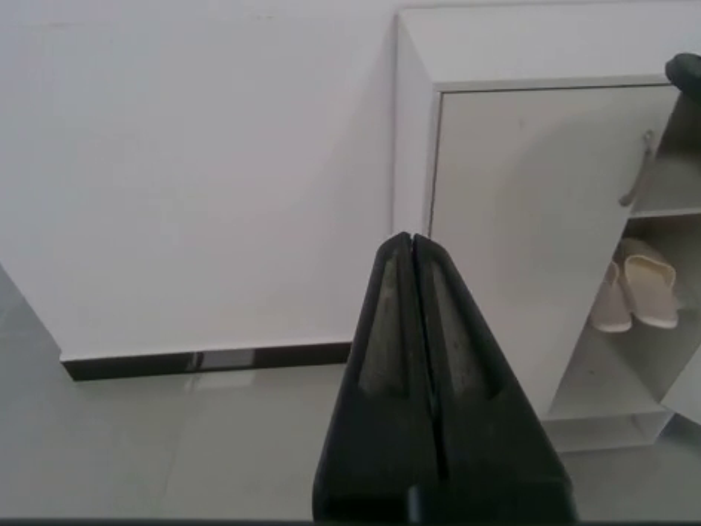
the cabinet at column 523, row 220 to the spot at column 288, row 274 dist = 0.576 metres
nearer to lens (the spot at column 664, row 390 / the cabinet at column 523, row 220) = the cabinet at column 523, row 220
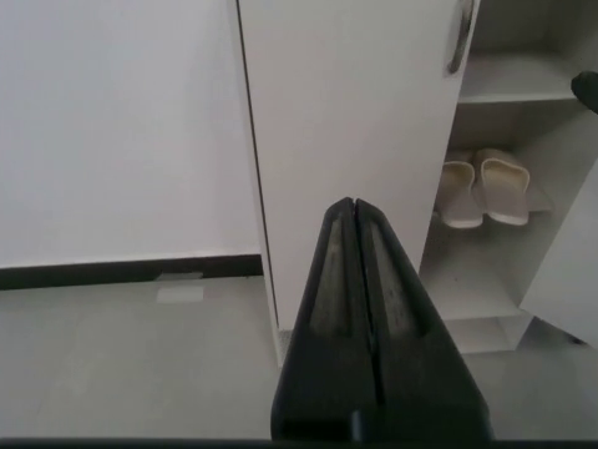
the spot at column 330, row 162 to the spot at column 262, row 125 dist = 0.115 metres
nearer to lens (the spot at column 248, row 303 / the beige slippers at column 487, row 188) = the beige slippers at column 487, row 188
